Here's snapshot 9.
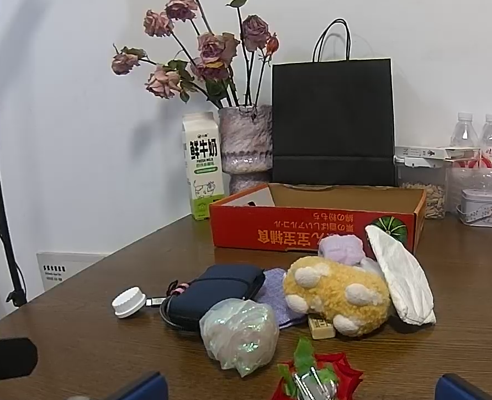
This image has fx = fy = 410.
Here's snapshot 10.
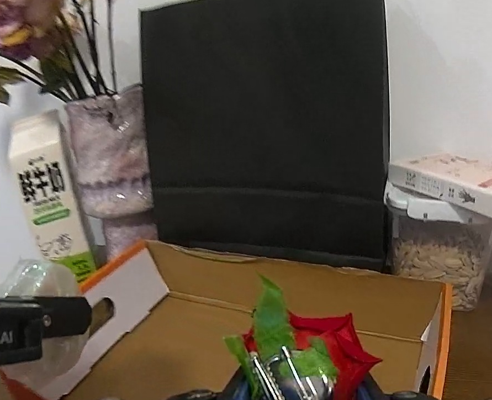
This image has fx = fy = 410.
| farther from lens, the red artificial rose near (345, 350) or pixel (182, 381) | pixel (182, 381) |
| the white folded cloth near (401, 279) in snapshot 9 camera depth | 366 mm |
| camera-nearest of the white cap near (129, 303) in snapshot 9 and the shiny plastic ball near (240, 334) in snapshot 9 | the shiny plastic ball |
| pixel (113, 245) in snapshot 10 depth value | 510 mm |
